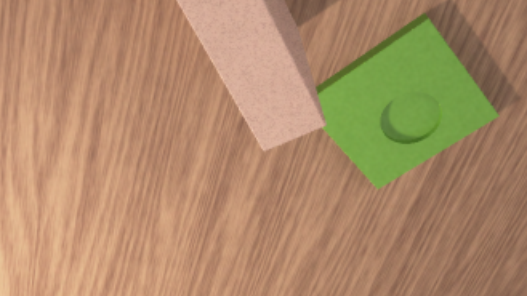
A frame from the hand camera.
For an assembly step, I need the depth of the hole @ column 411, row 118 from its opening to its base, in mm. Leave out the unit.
5
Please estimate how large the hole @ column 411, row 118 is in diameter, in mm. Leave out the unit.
51
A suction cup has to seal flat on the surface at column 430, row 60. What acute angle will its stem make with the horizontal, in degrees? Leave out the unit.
90
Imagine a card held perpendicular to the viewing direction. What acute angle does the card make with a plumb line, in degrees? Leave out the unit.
55
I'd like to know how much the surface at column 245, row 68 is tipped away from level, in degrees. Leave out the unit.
0
